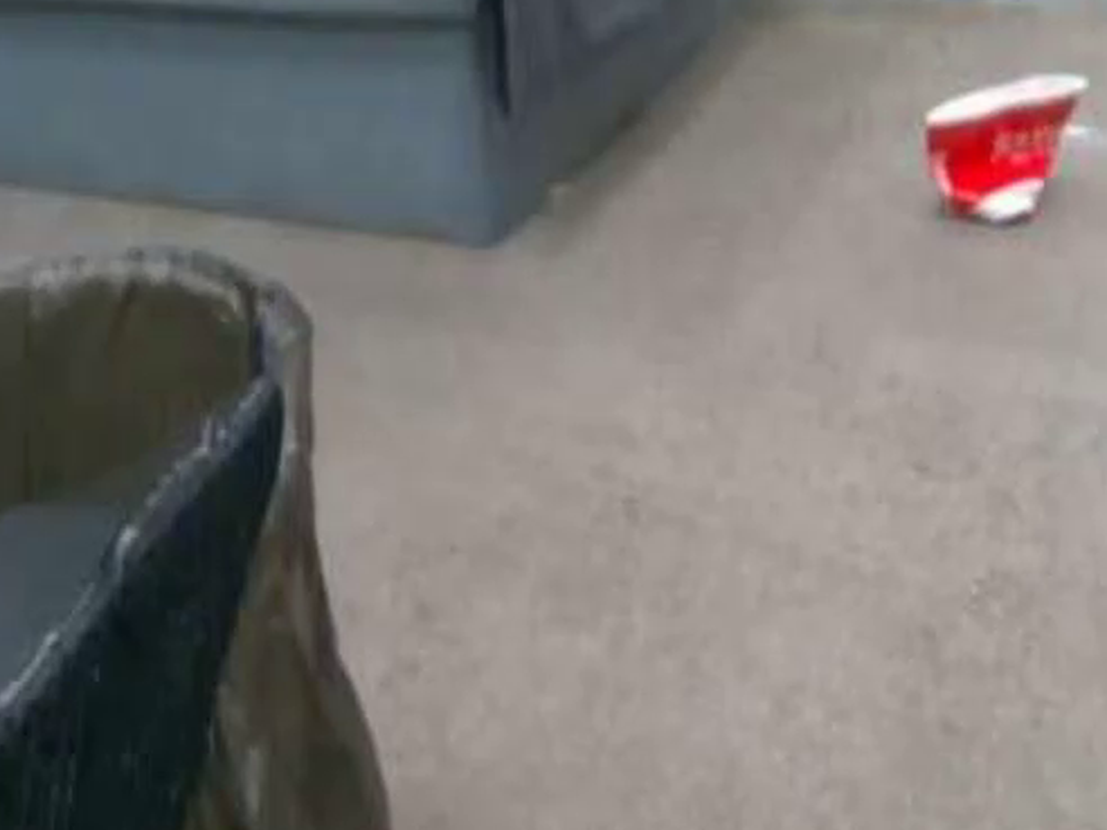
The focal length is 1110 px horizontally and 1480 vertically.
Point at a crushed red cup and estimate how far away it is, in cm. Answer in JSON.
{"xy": [997, 133], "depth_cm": 97.5}
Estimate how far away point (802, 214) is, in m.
1.051
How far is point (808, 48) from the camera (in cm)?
140.6
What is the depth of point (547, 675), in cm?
63.1
